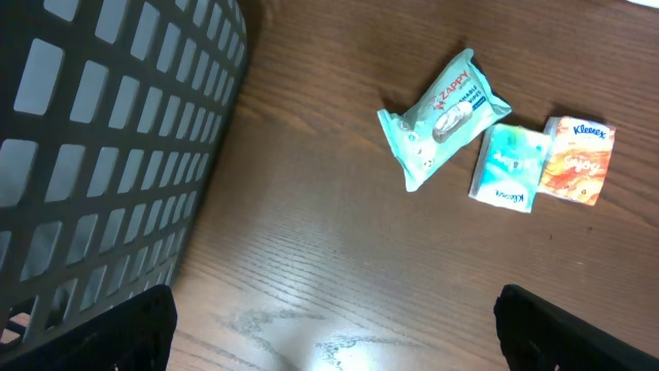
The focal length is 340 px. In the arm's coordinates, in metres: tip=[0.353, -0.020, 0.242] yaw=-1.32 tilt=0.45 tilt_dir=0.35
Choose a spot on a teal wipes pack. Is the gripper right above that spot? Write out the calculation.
Teal wipes pack: pixel (458, 108)
Where the gripper would land: (343, 217)
Offset right in the image ≈ 0.101 m
Offset up in the image ≈ 0.102 m
Image right, in the arm's axes = (cos(yaw), sin(yaw)) = (cos(-1.32), sin(-1.32)) = (0.248, -0.969)
Image up, in the arm's axes = (-sin(yaw), cos(yaw)) = (0.969, 0.248)
Move = offset right × image right + offset up × image up = 0.101 × (0.248, -0.969) + 0.102 × (0.969, 0.248) = (0.124, -0.073) m
New position = tip + move = (0.353, -0.020) + (0.124, -0.073) = (0.477, -0.093) m
Length of the move = √(0.124² + (-0.073)²) = 0.144 m
Lined up (within 0.02 m)? 0.144 ≥ 0.02, so no
